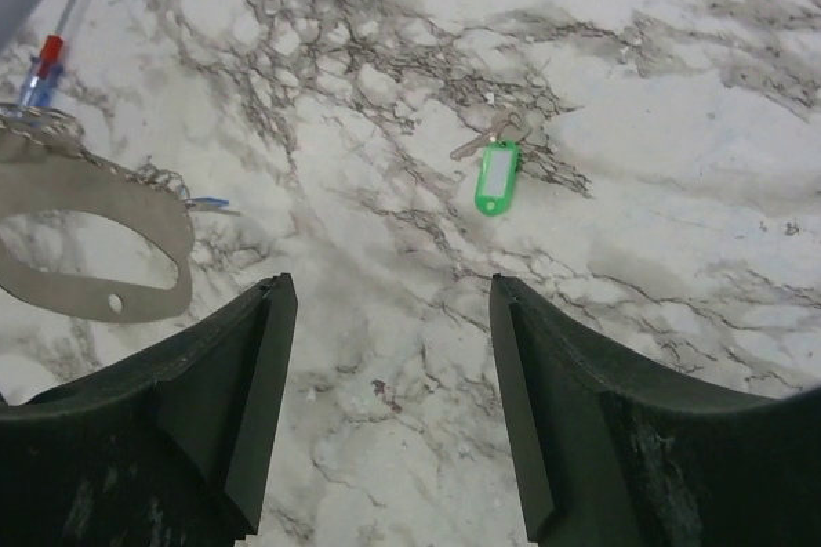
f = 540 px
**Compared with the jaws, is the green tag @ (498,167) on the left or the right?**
The green tag @ (498,167)? right.

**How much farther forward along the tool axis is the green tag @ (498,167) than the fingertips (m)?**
Approx. 0.160 m.

